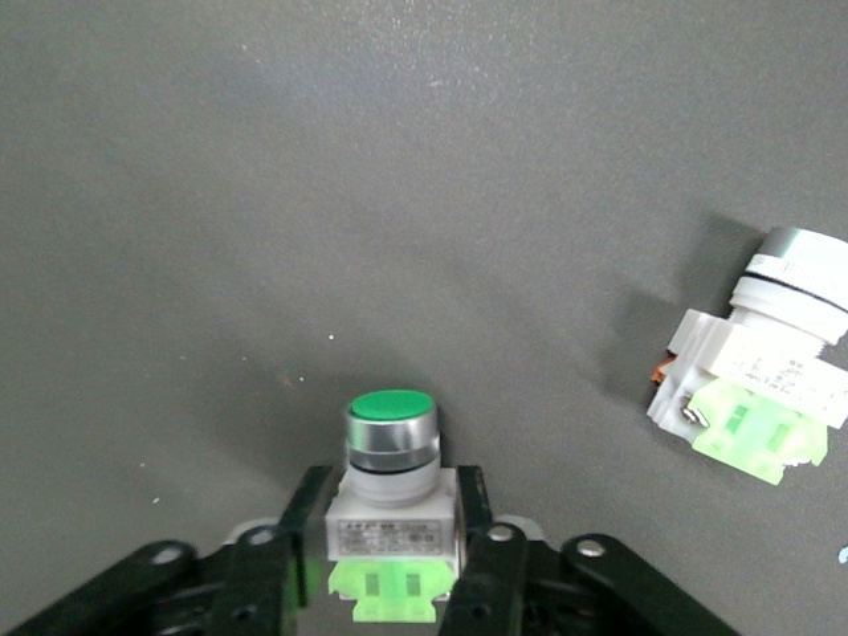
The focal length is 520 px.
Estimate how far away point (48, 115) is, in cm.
15.8
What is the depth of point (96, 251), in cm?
16.5
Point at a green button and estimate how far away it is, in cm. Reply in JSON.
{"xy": [390, 404], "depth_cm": 15.0}
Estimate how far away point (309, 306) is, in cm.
16.3
